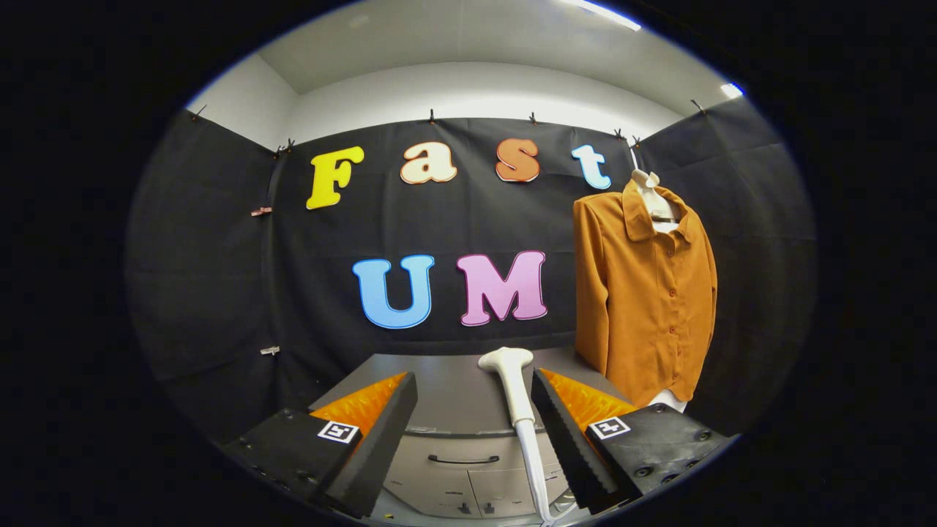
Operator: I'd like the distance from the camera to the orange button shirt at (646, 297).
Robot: 15.5 in
